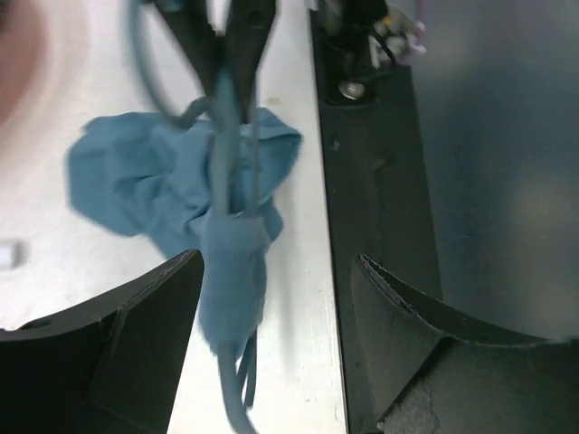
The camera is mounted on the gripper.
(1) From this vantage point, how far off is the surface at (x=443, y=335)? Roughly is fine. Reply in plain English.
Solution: In this image, the depth of the surface at (x=443, y=335) is roughly 3 in.
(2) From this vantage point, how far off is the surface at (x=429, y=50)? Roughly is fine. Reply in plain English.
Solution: In this image, the depth of the surface at (x=429, y=50) is roughly 19 in.
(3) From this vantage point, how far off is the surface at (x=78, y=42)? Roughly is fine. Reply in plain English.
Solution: In this image, the depth of the surface at (x=78, y=42) is roughly 18 in.
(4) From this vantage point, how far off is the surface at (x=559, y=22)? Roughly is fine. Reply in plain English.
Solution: In this image, the depth of the surface at (x=559, y=22) is roughly 20 in.
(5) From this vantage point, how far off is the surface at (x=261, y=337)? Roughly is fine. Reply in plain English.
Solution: In this image, the depth of the surface at (x=261, y=337) is roughly 17 in.
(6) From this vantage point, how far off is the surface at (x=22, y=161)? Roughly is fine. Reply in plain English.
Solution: In this image, the depth of the surface at (x=22, y=161) is roughly 17 in.
